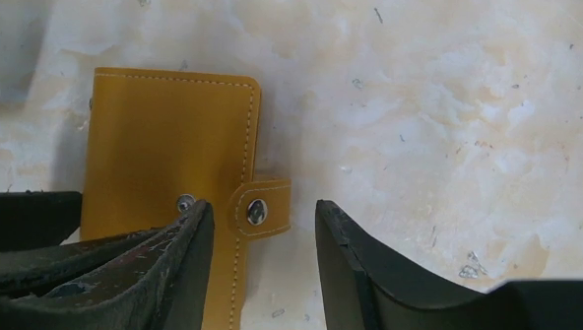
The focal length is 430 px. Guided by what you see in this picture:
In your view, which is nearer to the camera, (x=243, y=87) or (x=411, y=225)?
(x=243, y=87)

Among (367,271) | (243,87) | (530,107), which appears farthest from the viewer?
(530,107)

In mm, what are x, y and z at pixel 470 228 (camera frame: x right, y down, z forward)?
(78, 27, 190)

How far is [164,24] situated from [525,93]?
0.162m

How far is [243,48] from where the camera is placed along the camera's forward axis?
18.8cm

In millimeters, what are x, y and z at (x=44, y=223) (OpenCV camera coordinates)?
(-101, 24, 170)

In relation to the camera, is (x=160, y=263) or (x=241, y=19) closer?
(x=160, y=263)

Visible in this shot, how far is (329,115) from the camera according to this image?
189 millimetres

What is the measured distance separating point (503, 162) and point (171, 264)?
15.5 centimetres

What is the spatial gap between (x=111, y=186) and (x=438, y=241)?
142 millimetres

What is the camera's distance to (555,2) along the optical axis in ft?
0.603

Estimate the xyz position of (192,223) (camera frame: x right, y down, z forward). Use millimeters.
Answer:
(-27, 16, 117)

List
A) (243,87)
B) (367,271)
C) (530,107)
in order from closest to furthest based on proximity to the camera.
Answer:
(367,271) < (243,87) < (530,107)

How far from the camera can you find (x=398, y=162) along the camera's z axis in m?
0.189

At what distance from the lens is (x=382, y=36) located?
0.187 m

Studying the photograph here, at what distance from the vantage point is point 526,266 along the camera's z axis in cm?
19.1

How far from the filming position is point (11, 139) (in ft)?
0.632

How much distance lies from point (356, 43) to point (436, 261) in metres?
0.102

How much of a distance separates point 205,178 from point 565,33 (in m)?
0.166

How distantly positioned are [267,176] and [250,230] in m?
0.035

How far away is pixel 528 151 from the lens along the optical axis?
0.188 metres

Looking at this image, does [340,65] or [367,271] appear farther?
[340,65]

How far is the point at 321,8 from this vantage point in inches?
7.34
